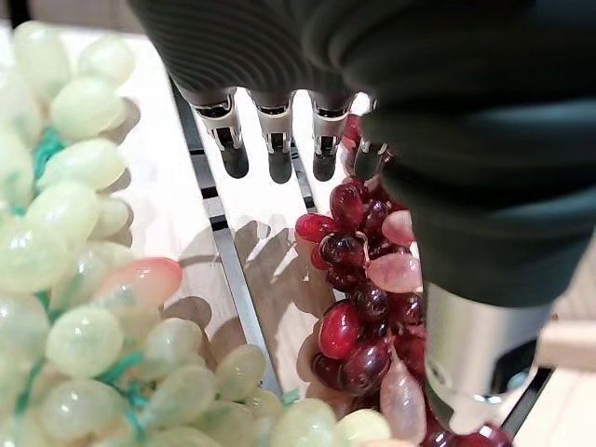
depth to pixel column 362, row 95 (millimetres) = 255
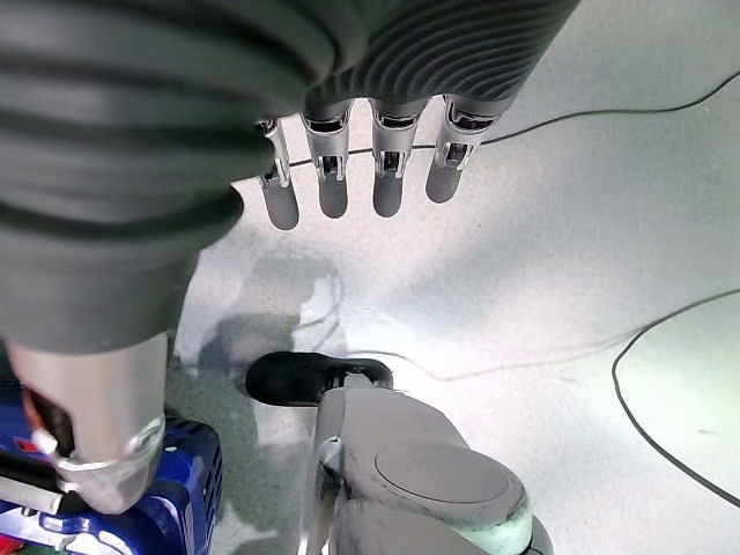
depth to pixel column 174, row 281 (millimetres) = 63
